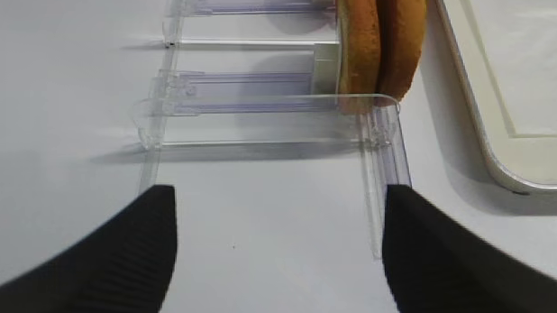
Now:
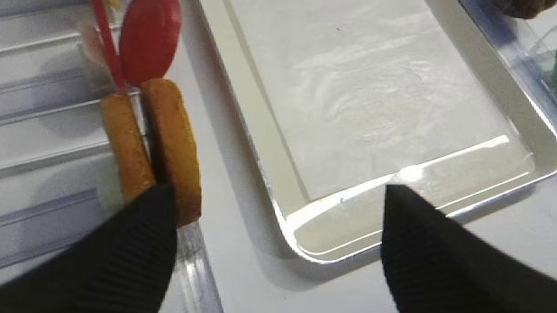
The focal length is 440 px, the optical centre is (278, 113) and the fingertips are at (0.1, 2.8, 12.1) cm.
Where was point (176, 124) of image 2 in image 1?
out of view
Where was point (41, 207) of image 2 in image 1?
[258, 77]
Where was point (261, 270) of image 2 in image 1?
[451, 184]
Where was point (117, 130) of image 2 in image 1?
out of view
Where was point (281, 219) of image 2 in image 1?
[484, 135]
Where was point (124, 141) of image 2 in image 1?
out of view
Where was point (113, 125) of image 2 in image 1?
out of view
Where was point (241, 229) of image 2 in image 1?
[434, 141]
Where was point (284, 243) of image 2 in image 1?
[487, 157]
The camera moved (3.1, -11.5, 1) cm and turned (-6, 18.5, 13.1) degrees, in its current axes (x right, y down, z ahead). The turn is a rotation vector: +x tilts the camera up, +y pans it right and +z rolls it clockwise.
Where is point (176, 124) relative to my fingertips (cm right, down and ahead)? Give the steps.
Same point in image 1: out of view, so can't triangulate
Depth ≈ 24.9 cm
Right of the camera = (x - centre x) · depth / focal length = (176 - 278) · 24.9 / 440 = -5.8 cm
Down from the camera = (y - centre y) · depth / focal length = (124 - 113) · 24.9 / 440 = 0.6 cm
From the fingertips = (right, down, depth) - fingertips = (-5.8, 0.6, 24.9) - (0.1, 2.8, 12.1) = (-5.9, -2.2, 12.8) cm
Would closing now pinch that exact spot? no
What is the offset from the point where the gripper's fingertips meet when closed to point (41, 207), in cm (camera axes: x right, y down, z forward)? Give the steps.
Same point in image 1: (258, 77)
Lens distortion: small
Without the rotation = (258, 77) rotated by (6, -18.5, -13.1) degrees = (94, 49)
Disparity in y = 49 - 207 = -158 px
Pixels from centre = 49 - 113 = -64 px
Depth = (focal length · move down - pixels from centre · move ahead) / disparity = (440 · (-11.5) - (-64) · 1) / (-158) = (-5060 - (-64)) / (-158) = -4996 / (-158) = 31.6 cm
Right of the camera ≈ -16.8 cm
Down from the camera ≈ 6.6 cm
From the fingertips = (right, down, depth) - fingertips = (-16.8, 6.6, 31.6) - (0.1, 2.8, 12.1) = (-16.9, 3.8, 19.5) cm
Would closing now pinch that exact spot? no
